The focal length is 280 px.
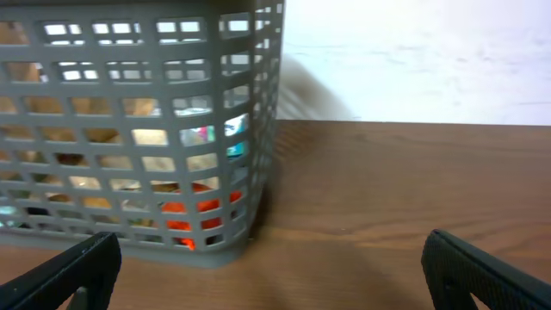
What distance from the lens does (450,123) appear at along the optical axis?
0.58 m

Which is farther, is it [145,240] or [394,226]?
[394,226]

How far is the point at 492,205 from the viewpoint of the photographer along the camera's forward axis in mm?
363

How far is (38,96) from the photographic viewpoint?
177 mm

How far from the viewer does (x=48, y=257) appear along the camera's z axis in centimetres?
30.9

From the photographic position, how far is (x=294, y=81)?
584mm

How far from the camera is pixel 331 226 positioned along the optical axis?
0.34 metres

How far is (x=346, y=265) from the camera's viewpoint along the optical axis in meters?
0.29

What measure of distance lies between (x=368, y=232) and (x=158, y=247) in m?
0.23

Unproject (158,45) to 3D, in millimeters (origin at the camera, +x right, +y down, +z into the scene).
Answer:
(-63, -60, 153)

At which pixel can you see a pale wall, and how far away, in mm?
(413, 60), 530 mm

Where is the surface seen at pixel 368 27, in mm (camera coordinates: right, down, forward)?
(177, -232, 512)

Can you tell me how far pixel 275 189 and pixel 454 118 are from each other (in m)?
0.43

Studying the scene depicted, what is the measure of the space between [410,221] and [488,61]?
38.3 centimetres

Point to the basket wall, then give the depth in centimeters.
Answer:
(173, 251), 27.8 centimeters

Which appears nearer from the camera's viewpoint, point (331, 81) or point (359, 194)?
point (359, 194)

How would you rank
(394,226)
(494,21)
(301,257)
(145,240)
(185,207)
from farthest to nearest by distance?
1. (494,21)
2. (394,226)
3. (301,257)
4. (145,240)
5. (185,207)

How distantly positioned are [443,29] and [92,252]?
1.981ft

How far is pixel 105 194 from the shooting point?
229mm
